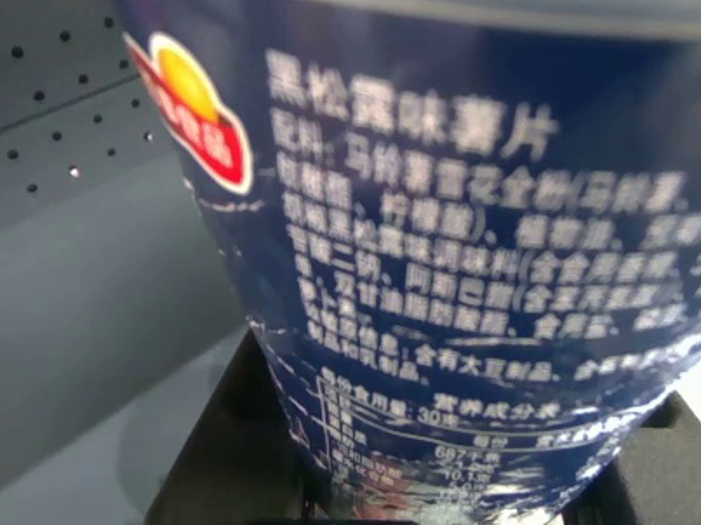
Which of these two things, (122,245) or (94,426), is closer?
(94,426)

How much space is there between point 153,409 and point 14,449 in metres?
0.057

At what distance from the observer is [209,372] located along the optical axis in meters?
0.275

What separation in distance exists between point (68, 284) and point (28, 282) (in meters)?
0.020

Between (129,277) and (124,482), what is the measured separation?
4.39 inches

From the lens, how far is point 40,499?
0.770 feet

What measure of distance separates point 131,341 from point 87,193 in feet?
0.375

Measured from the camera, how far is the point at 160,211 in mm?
345

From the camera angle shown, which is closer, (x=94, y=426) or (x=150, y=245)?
(x=94, y=426)

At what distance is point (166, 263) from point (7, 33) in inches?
5.23

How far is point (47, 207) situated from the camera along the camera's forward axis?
340 millimetres

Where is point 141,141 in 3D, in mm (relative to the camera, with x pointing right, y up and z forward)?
(-130, 76, 367)

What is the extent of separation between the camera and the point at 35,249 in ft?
1.049

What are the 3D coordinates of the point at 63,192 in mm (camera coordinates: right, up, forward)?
(-166, 41, 343)

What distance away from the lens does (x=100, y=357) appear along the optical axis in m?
0.278

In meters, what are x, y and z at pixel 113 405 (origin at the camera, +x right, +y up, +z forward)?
(-0.106, -0.065, 0.262)

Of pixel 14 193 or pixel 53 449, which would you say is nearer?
pixel 53 449

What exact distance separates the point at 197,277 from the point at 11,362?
0.094 metres

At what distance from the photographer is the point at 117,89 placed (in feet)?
1.116

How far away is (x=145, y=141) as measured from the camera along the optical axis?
36.9 cm

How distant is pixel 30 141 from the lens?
1.057 feet
